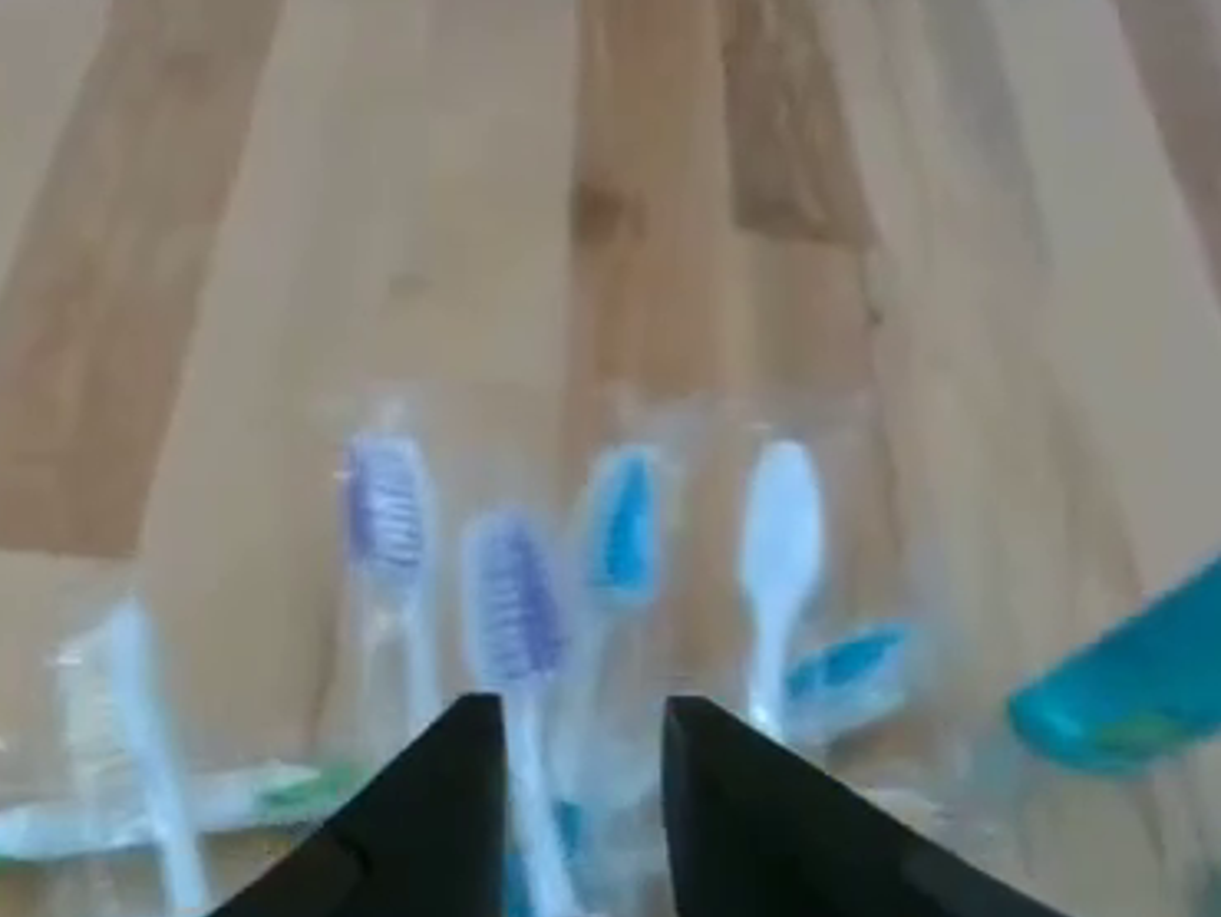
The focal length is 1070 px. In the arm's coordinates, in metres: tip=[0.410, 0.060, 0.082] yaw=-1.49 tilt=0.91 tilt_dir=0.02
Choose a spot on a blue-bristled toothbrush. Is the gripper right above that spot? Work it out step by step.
Blue-bristled toothbrush: at (391, 506)
Going straight down, the gripper lands at: (514, 906)
Error right in the picture ≈ -0.024 m
Error up in the picture ≈ 0.067 m
Picture right, in the arm's axes = (cos(yaw), sin(yaw)) = (cos(-1.49), sin(-1.49)) = (0.081, -0.997)
Picture up, in the arm's axes = (-sin(yaw), cos(yaw)) = (0.997, 0.081)
Move = error right × picture right + error up × picture up = -0.024 × (0.081, -0.997) + 0.067 × (0.997, 0.081) = (0.065, 0.029) m
New position = tip + move = (0.410, 0.060) + (0.065, 0.029) = (0.475, 0.089) m
Length of the move = √(0.065² + 0.029²) = 0.071 m
Lined up (within 0.02 m)? 0.071 ≥ 0.02, so no
